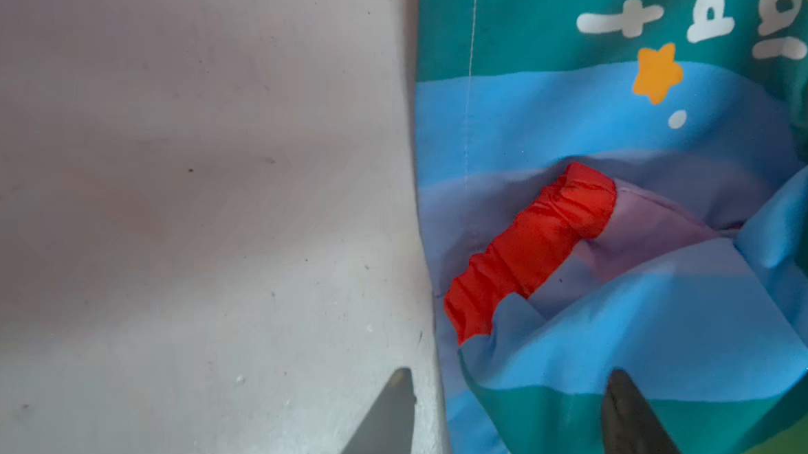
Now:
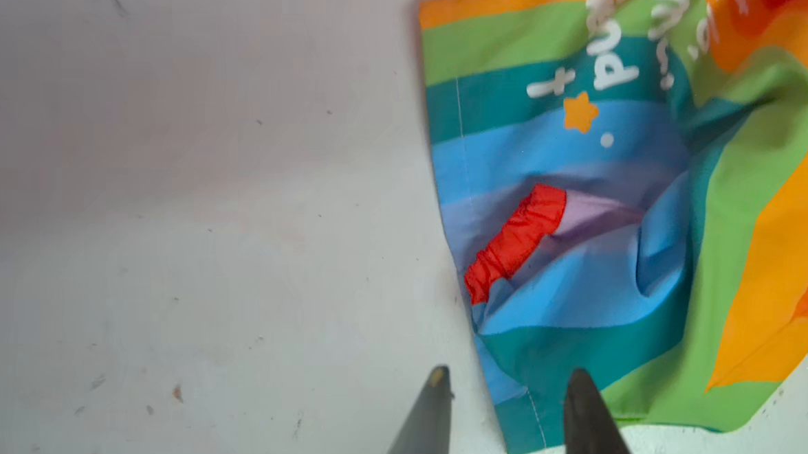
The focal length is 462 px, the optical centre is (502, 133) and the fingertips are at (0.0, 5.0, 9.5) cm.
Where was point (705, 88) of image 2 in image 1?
out of view
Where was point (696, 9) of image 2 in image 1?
out of view
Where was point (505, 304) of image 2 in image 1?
[533, 343]
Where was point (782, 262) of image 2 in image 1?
out of view
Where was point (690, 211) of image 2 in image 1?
out of view
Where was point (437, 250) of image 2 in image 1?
[401, 249]
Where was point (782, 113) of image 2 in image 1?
out of view
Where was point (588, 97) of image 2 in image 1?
[674, 51]
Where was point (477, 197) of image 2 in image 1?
[477, 178]
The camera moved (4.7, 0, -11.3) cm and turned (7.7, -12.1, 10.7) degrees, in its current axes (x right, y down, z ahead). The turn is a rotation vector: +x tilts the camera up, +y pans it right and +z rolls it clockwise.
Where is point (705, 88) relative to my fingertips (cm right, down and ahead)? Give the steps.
Same point in image 1: out of view, so can't triangulate
Depth ≈ 27.1 cm
Right of the camera = (x - centre x) · depth / focal length = (705 - 502) · 27.1 / 462 = 11.9 cm
Down from the camera = (y - centre y) · depth / focal length = (88 - 133) · 27.1 / 462 = -2.6 cm
Offset = (right, down, depth) - fingertips = (11.9, -2.6, 27.1) - (0.0, 5.0, 9.5) = (11.9, -7.6, 17.6) cm
If I closed now, would that point be between the fingertips? no
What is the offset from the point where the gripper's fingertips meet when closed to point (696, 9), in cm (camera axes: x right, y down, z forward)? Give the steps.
Same point in image 1: out of view, so can't triangulate
Depth ≈ 29.6 cm
Right of the camera ≈ 12.5 cm
Down from the camera ≈ -7.5 cm
Offset = (right, down, depth) - fingertips = (12.5, -7.5, 29.6) - (0.0, 5.0, 9.5) = (12.5, -12.5, 20.1) cm
If I closed now, would that point be between the fingertips? no
